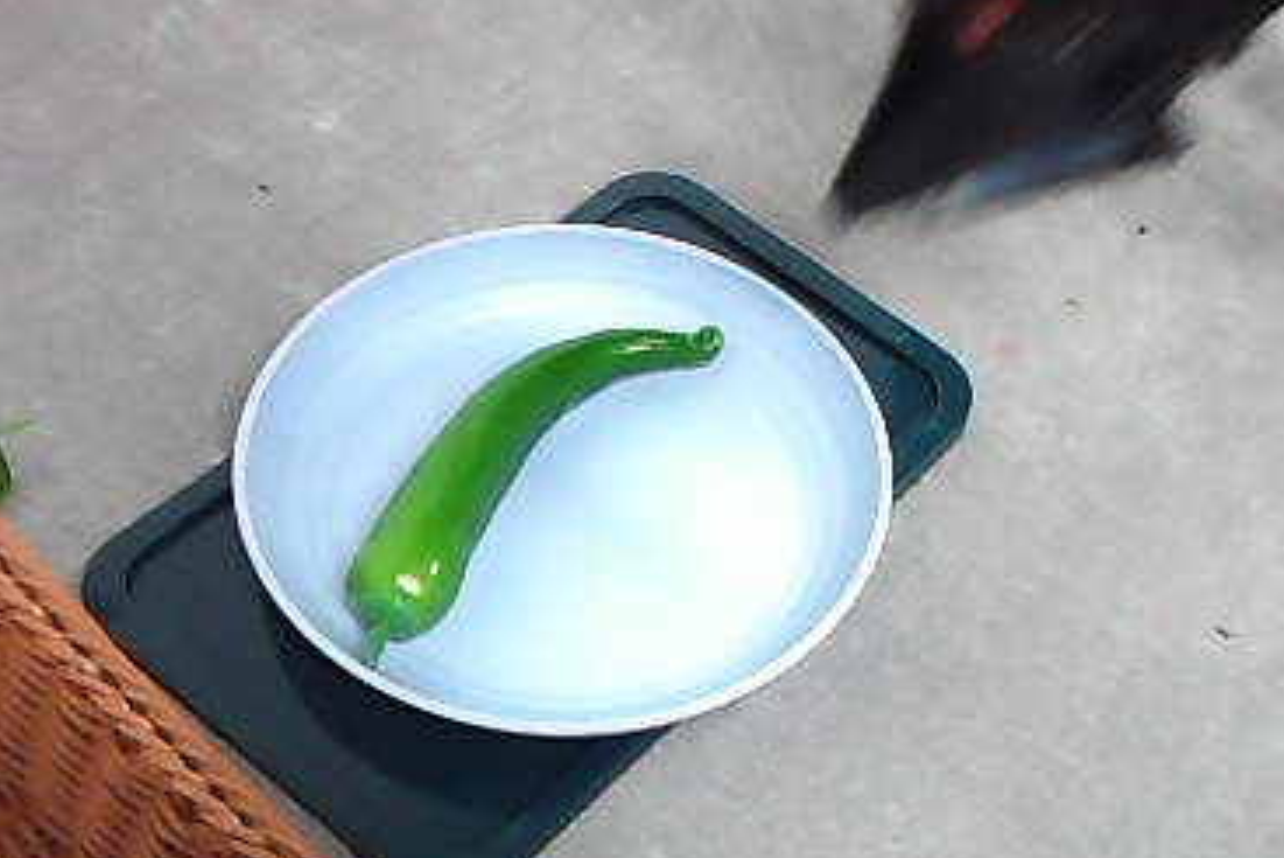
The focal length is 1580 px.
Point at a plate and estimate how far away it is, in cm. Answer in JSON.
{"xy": [690, 527], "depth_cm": 51.4}
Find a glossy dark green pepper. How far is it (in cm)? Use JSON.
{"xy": [411, 569], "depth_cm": 46.4}
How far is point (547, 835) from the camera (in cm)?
44.9
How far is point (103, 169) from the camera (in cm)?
57.0
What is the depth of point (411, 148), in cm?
59.6
